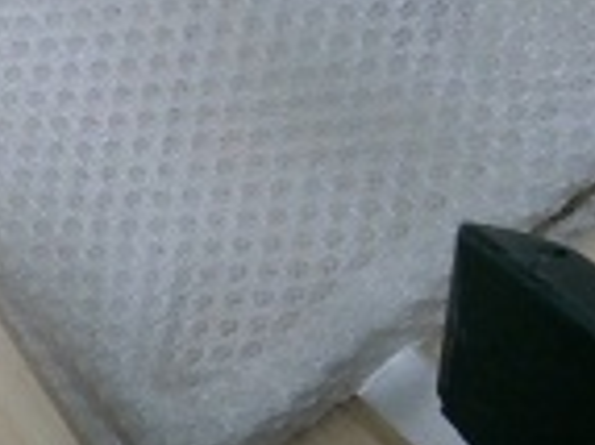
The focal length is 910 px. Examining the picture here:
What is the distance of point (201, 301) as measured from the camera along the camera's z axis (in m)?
0.141

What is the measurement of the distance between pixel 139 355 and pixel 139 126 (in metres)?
0.036

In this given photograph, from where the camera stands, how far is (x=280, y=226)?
14.4 centimetres

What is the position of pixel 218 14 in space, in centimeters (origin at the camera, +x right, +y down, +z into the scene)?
(-1.3, -3.4, 14.7)

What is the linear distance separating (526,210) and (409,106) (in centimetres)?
2.3

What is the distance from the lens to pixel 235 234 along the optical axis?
143 millimetres

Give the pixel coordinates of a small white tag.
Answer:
(426, 426)

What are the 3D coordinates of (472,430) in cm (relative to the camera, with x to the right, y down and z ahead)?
(1.7, 2.1, 9.8)

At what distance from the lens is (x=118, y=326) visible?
13.9cm

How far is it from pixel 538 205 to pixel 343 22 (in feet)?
0.134

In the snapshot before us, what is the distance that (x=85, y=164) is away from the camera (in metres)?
0.141

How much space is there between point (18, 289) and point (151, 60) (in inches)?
1.68

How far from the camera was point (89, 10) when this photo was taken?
0.145 m

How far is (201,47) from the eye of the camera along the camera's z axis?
5.74 inches

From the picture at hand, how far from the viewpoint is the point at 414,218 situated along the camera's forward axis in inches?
5.72
